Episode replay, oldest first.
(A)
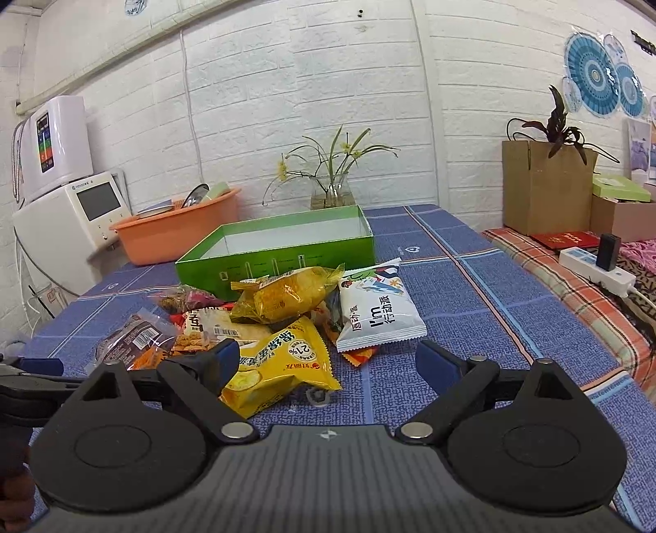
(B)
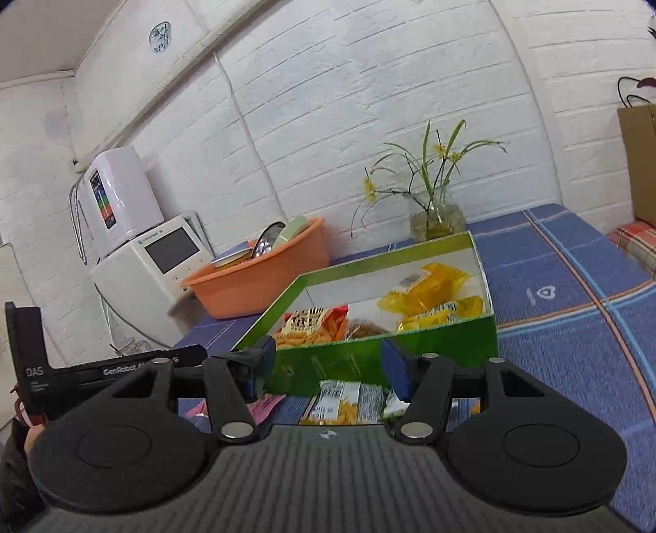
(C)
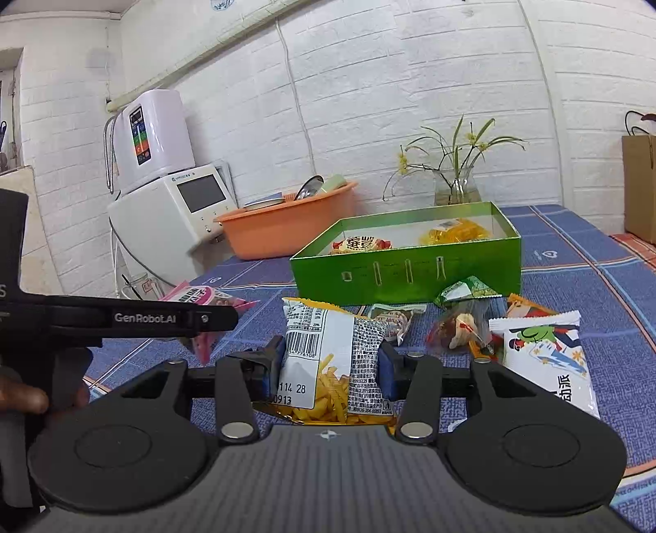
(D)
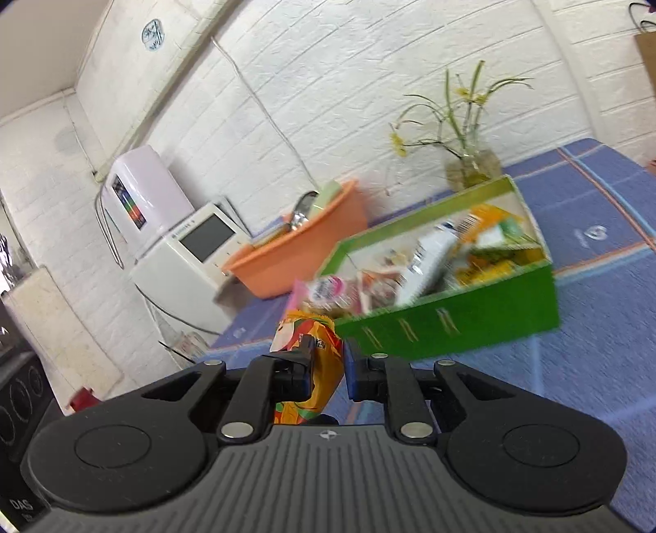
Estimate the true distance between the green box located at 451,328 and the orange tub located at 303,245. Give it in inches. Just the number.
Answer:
14
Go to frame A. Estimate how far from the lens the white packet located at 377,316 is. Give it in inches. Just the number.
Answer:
11
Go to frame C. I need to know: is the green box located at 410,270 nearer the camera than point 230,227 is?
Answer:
yes
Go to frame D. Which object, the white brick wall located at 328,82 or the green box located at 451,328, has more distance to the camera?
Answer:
white brick wall
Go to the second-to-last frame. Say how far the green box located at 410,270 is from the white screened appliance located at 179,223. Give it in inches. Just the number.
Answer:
27
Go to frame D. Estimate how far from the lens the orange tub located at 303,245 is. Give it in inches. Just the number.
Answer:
21
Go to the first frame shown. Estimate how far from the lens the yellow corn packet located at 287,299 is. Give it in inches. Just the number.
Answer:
11
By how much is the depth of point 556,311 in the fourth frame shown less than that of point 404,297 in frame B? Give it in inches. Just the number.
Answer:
5
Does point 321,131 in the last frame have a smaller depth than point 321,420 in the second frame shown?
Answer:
no
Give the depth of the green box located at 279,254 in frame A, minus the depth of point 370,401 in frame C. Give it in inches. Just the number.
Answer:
11
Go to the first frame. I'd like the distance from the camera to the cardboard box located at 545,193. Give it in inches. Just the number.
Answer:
25
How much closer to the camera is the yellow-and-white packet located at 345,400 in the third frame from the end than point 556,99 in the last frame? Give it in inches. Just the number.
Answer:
7
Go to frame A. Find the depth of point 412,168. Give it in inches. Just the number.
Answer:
31
